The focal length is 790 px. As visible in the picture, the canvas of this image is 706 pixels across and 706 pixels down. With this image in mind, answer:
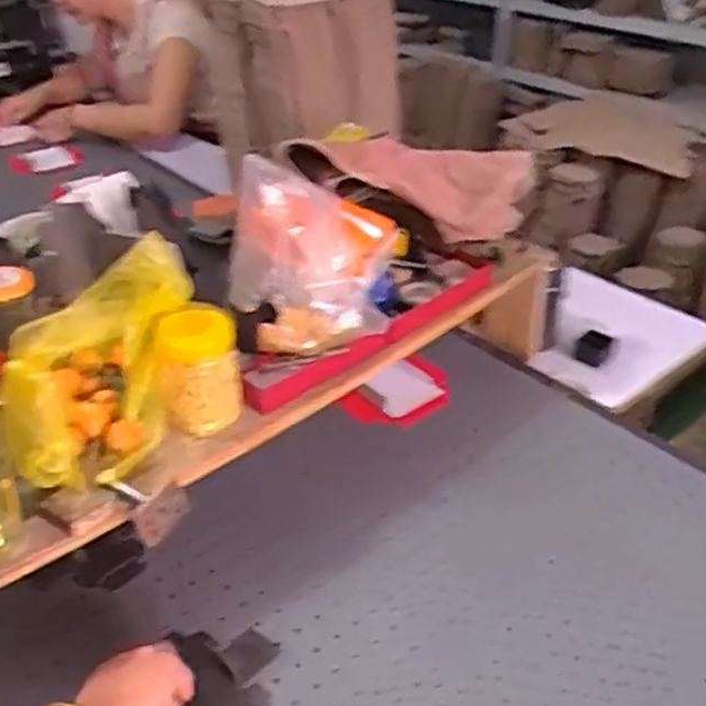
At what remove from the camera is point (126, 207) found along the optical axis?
111.1 centimetres

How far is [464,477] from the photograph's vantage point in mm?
1005

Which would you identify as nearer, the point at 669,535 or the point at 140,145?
the point at 669,535

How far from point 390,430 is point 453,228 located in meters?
0.284

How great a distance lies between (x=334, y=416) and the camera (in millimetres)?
1075

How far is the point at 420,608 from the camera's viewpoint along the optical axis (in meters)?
0.829

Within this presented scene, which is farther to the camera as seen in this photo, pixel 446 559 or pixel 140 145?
pixel 140 145

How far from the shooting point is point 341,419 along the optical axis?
107.6 centimetres

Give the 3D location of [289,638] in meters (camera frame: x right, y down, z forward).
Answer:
(-0.065, 0.292, 0.806)

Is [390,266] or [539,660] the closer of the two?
[539,660]

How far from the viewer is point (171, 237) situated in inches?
40.33

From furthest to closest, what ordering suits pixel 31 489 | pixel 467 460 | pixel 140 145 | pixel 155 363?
pixel 140 145 → pixel 467 460 → pixel 155 363 → pixel 31 489

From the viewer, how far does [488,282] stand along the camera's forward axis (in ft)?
3.417

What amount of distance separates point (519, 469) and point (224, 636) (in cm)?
42.7

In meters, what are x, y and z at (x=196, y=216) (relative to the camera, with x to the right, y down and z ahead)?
(-0.231, -0.202, 1.168)

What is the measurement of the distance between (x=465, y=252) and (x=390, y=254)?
0.133m

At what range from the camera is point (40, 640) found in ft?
2.637

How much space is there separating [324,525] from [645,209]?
7.219 feet

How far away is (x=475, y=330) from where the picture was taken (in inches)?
50.32

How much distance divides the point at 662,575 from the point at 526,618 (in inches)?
6.31

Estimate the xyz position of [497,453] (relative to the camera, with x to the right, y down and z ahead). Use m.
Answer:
(0.195, 0.135, 1.066)

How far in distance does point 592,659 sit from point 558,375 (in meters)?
0.507

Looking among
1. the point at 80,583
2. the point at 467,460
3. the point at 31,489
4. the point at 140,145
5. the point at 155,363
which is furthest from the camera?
the point at 140,145
